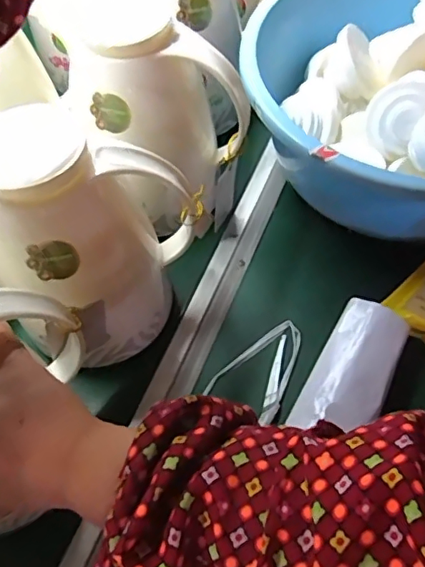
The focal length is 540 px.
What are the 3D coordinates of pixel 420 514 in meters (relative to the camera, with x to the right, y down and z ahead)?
(0.081, 0.090, 0.200)

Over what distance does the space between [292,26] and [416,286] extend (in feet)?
1.220

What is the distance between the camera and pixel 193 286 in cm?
58.5

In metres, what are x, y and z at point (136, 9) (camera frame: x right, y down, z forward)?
(-0.077, -0.280, 0.583)

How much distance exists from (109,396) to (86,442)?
0.223 m

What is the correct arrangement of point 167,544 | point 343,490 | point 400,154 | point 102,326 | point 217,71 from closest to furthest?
point 343,490 → point 167,544 → point 102,326 → point 217,71 → point 400,154

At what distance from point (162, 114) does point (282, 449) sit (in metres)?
0.363

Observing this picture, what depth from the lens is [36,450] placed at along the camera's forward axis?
0.308 m

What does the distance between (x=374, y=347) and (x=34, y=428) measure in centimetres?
30.1

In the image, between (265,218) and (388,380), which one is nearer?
(388,380)

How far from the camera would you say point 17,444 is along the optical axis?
310 millimetres

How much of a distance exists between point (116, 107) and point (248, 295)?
0.224 meters

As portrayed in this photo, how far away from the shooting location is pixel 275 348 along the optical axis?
53.7cm

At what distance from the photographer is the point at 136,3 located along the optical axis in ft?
1.904

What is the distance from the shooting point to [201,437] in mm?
279

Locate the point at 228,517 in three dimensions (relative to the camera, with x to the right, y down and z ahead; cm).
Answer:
(0.8, 11.1, 24.7)

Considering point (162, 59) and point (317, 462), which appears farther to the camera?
point (162, 59)

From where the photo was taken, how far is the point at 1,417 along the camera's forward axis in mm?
316

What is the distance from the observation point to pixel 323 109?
0.617 metres

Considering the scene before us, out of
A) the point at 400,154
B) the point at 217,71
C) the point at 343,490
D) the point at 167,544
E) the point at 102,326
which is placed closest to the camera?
the point at 343,490

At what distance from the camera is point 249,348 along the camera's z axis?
540 millimetres

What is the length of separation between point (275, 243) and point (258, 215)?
4.1 centimetres

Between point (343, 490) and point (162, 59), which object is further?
point (162, 59)
